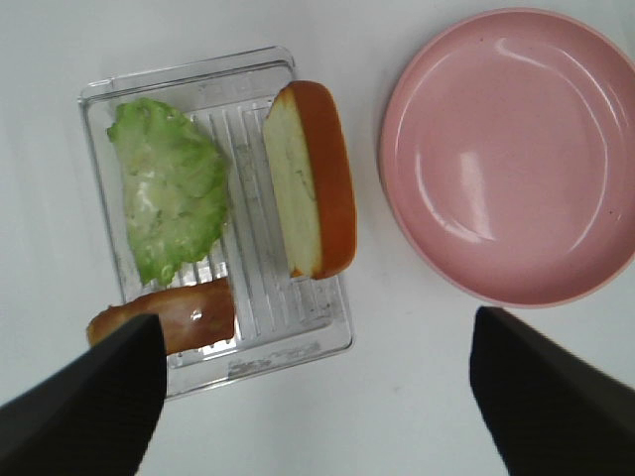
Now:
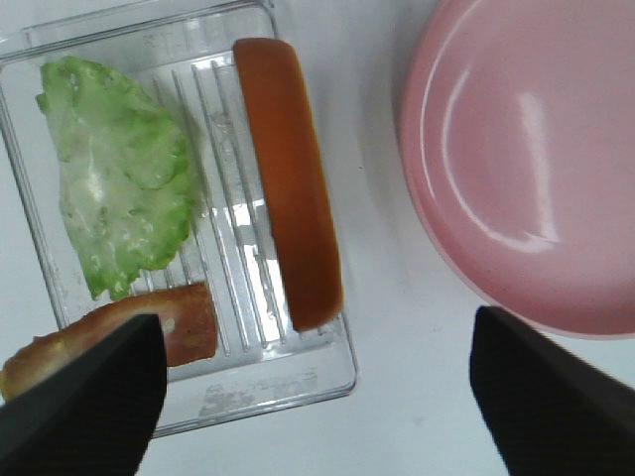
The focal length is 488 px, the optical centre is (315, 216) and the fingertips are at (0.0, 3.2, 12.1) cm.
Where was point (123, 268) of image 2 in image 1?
[170, 259]
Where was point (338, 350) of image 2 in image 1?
[335, 327]
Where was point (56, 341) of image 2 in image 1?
[121, 312]
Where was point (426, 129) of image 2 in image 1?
[399, 157]
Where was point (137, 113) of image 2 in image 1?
[188, 141]
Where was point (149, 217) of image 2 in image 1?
[192, 219]
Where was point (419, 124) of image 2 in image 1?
[394, 152]
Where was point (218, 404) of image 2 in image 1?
[242, 368]
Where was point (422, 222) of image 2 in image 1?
[399, 225]
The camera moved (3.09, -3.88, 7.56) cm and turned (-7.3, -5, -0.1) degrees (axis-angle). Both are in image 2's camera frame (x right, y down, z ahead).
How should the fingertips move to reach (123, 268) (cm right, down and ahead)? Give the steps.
Same point in image 1: (170, 259)
Lens distortion: small
With the camera's turn undone = (170, 259) rotated by (7.3, 5, 0.1) degrees = (216, 196)
Shift in x = 216 - 123 = 93 px
Pixels from centre = 216 - 315 = -99 px
Depth = (focal length * move right - pixels from centre * move ahead) / shift = (488 * 3.09 - (-99) * 7.56) / 93 = (1507.92 - (-748.44)) / 93 = 2256.36 / 93 = 24.3 cm
Right of the camera = (x - centre x) * depth / focal length = (123 - 315) * 24.3 / 488 = -9.6 cm
Down from the camera = (y - centre y) * depth / focal length = (268 - 216) * 24.3 / 488 = 2.6 cm
Offset = (right, down, depth) - fingertips = (-9.6, 2.6, 24.3) - (0.0, 3.2, 12.1) = (-9.6, -0.6, 12.2) cm
Between the fingers? no
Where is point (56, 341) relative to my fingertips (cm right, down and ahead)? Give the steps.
Same point in image 1: (121, 312)
Lens distortion: small
With the camera's turn undone = (121, 312) rotated by (7.3, 5, 0.1) degrees = (171, 246)
Shift in x = 171 - 56 = 115 px
Pixels from centre = 171 - 315 = -144 px
Depth = (focal length * move right - pixels from centre * move ahead) / shift = (488 * 3.09 - (-144) * 7.56) / 115 = (1507.92 - (-1088.64)) / 115 = 2596.56 / 115 = 22.6 cm
Right of the camera = (x - centre x) * depth / focal length = (56 - 315) * 22.6 / 488 = -12.0 cm
Down from the camera = (y - centre y) * depth / focal length = (341 - 216) * 22.6 / 488 = 5.8 cm
Offset = (right, down, depth) - fingertips = (-12.0, 5.8, 22.6) - (0.0, 3.2, 12.1) = (-12.0, 2.6, 10.5) cm
Between the fingers? no
